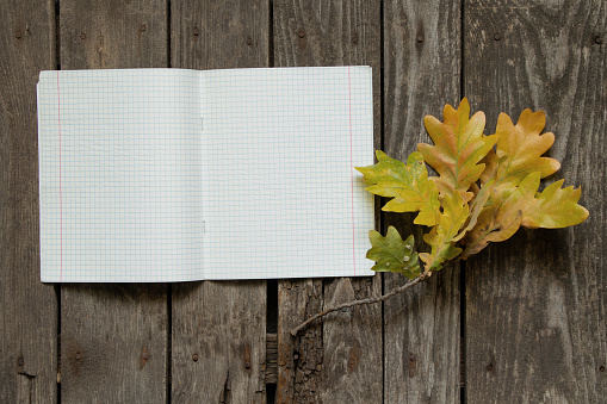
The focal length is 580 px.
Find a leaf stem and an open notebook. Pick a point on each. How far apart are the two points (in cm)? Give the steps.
Leaf stem: at (361, 302), depth ≈ 56.1 cm
Open notebook: at (204, 174), depth ≈ 57.8 cm
Gap across the image ≈ 19.7 cm
Depth gap = 57.8 − 56.1 = 1.7 cm
Distance = √(gap across the image² + depth gap²) = √(19.7² + 1.7²) = 19.8 cm
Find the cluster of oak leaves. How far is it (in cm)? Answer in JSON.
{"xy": [469, 190], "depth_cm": 57.2}
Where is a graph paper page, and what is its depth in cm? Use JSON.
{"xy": [286, 172], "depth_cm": 57.8}
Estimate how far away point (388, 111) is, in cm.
58.3
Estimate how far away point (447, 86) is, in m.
0.583
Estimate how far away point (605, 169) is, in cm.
58.2
